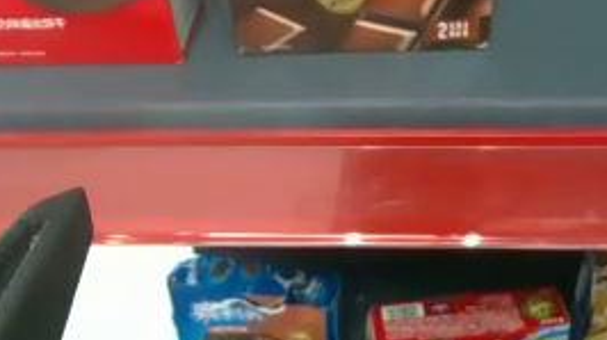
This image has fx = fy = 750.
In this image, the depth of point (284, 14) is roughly 265 millimeters.
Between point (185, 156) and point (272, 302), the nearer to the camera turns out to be point (185, 156).
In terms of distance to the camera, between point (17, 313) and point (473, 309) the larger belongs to point (473, 309).
